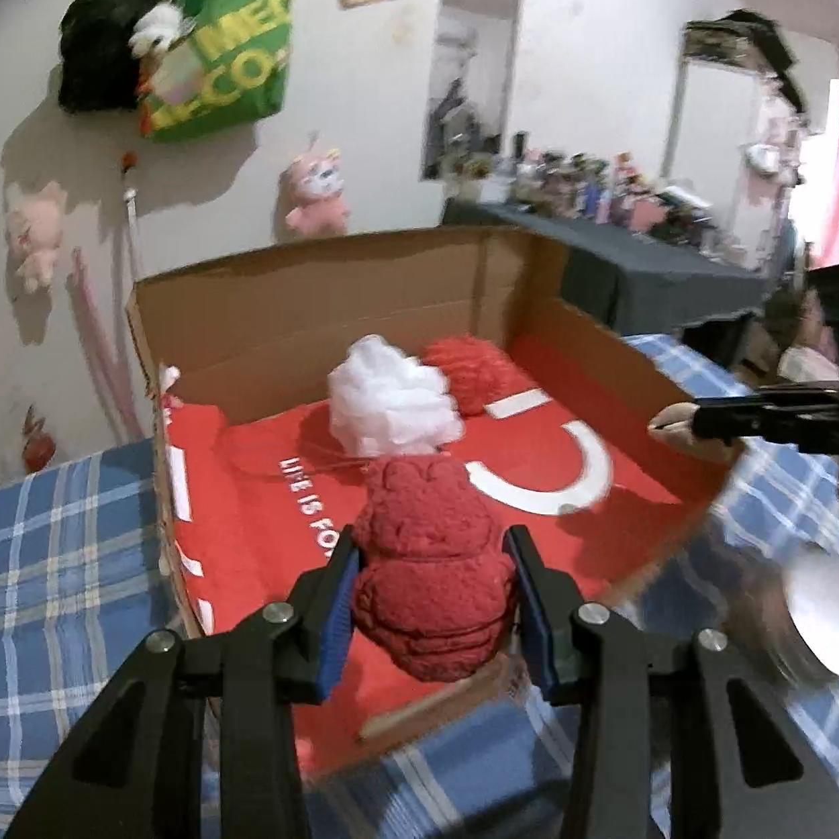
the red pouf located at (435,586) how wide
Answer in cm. about 3.7 cm
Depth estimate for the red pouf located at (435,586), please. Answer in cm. about 8.8 cm
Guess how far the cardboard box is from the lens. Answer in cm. about 27.2 cm
